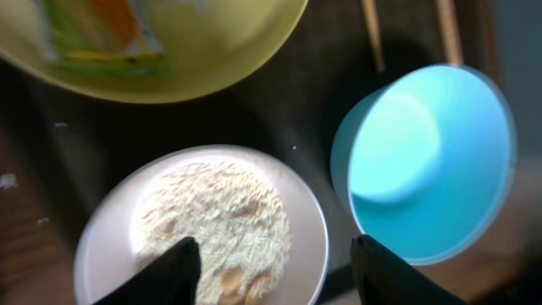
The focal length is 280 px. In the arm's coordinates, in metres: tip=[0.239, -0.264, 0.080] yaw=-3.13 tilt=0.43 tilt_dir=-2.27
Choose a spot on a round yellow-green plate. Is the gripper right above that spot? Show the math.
Round yellow-green plate: at (221, 39)
Going straight down, the gripper lands at: (236, 193)
Gap right in the image: about -0.007 m
Gap up in the image: about 0.089 m
Image right, in the arm's axes = (cos(yaw), sin(yaw)) = (cos(-3.13), sin(-3.13)) = (-1.000, -0.012)
Image up, in the arm's axes = (-sin(yaw), cos(yaw)) = (0.012, -1.000)
Move = gap right * image right + gap up * image up = -0.007 * (-1.000, -0.012) + 0.089 * (0.012, -1.000) = (0.008, -0.089) m
Target = tip + move = (0.239, -0.264) + (0.008, -0.089) = (0.247, -0.353) m
Length of the move = sqrt(0.008^2 + (-0.089)^2) = 0.089 m
Lined up (within 0.02 m)? 0.089 >= 0.02, so no
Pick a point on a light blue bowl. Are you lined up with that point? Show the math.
Light blue bowl: at (424, 148)
Going straight down, the gripper lands at: (236, 193)
Gap right in the image: about 0.143 m
Gap up in the image: about 0.023 m
Image right, in the arm's axes = (cos(yaw), sin(yaw)) = (cos(-3.13), sin(-3.13)) = (-1.000, -0.012)
Image up, in the arm's axes = (-sin(yaw), cos(yaw)) = (0.012, -1.000)
Move = gap right * image right + gap up * image up = 0.143 * (-1.000, -0.012) + 0.023 * (0.012, -1.000) = (-0.143, -0.025) m
Target = tip + move = (0.239, -0.264) + (-0.143, -0.025) = (0.096, -0.289) m
Length of the move = sqrt((-0.143)^2 + (-0.025)^2) = 0.145 m
Lined up (within 0.02 m)? 0.145 >= 0.02, so no
